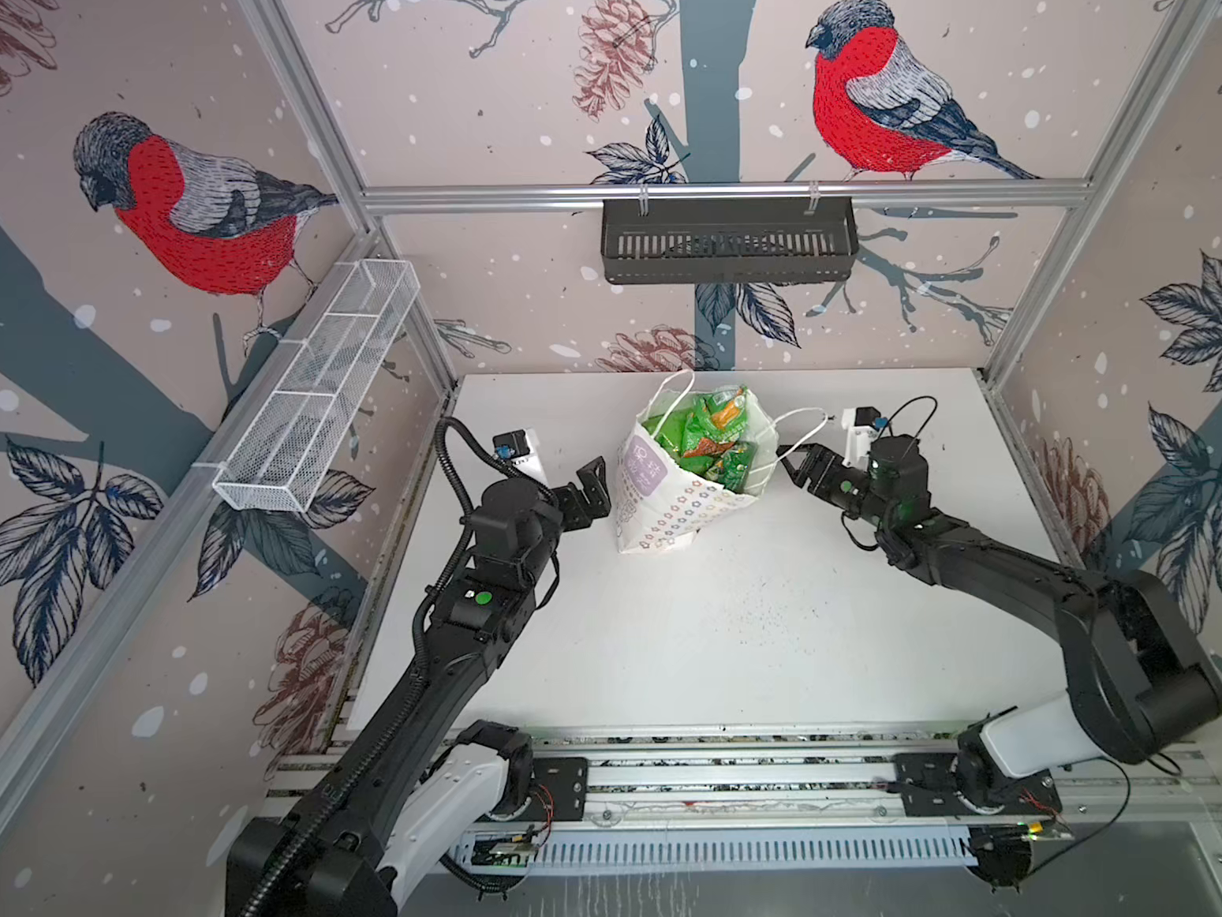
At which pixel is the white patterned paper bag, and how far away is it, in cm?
(687, 456), 87.5 cm
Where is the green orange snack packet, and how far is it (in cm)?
(721, 419), 88.3 cm
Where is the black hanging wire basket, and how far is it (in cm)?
(683, 241), 107.6 cm
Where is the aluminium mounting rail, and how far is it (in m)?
(296, 783), 0.771 m
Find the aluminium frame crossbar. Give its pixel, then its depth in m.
(382, 196), 0.935 m
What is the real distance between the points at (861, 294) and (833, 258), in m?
0.211
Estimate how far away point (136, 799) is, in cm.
59.0
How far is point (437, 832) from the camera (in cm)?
52.4
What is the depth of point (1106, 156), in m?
0.892
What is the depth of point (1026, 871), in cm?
69.3
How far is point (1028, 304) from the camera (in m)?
1.108
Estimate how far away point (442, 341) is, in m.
1.194
